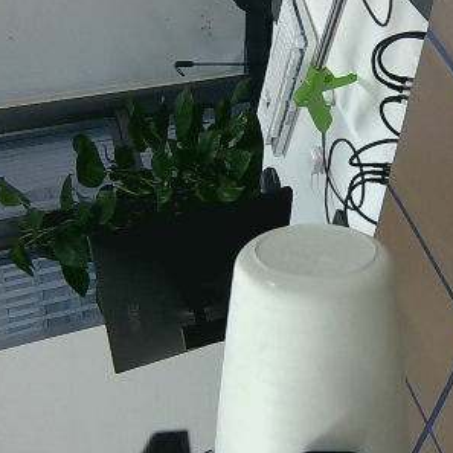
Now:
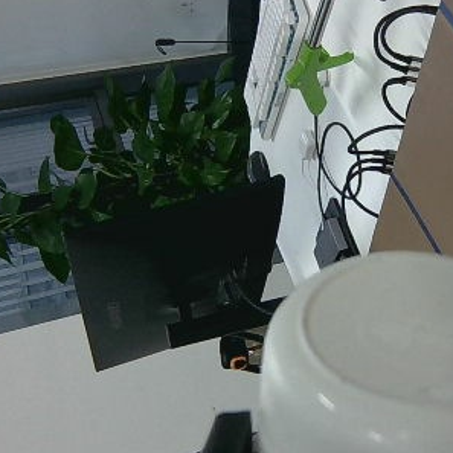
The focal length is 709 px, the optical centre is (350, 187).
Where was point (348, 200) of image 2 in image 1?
[351, 210]
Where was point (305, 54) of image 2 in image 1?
[312, 75]
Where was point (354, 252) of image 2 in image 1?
hidden
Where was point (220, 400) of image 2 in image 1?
hidden
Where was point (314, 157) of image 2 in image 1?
[322, 172]
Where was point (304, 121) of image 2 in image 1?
[312, 138]
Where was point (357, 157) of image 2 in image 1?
[359, 170]
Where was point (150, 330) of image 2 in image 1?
[166, 332]
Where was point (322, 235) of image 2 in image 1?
hidden
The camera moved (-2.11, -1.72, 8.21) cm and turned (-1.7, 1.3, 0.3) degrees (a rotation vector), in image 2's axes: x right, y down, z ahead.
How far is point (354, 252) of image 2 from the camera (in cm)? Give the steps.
Match in image 1: hidden, so can't triangulate
Estimated depth ≈ 118.5 cm
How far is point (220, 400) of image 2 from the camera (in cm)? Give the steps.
Match in image 1: hidden, so can't triangulate
Estimated depth ≈ 251.9 cm
